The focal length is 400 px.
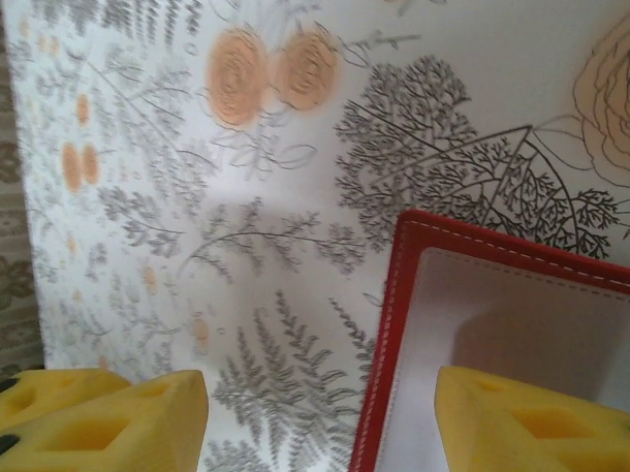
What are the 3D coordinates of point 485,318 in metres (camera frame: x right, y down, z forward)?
(0.047, 0.023, 0.110)

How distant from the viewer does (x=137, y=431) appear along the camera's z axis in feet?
0.213

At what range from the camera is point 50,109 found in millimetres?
332

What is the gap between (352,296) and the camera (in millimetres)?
145

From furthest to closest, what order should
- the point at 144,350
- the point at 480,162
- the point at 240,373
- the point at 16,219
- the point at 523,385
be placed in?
the point at 16,219 → the point at 144,350 → the point at 240,373 → the point at 480,162 → the point at 523,385

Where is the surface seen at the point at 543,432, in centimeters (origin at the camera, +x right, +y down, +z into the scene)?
(4.2, 3.6, 7.3)

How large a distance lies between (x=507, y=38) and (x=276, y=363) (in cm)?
14.8

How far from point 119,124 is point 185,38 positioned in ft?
0.288

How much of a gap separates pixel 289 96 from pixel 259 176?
0.035m

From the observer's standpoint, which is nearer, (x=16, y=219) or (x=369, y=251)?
(x=369, y=251)

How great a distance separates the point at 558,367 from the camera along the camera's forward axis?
0.100 meters

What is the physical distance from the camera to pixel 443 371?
0.293ft

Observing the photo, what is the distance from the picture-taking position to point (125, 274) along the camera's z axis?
27.5cm

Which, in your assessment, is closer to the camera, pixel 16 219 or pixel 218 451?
pixel 218 451

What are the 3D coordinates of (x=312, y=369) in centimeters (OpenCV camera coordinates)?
(-0.1, 5.4, 16.4)

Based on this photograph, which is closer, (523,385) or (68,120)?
(523,385)

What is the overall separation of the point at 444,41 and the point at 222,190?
0.115 m

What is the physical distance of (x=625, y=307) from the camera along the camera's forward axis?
90mm

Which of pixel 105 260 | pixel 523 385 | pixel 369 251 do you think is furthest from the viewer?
pixel 105 260

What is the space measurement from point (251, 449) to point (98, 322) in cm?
19.1

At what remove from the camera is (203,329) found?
0.217 m

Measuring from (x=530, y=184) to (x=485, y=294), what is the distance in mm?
31

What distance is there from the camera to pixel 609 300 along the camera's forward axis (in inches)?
3.59
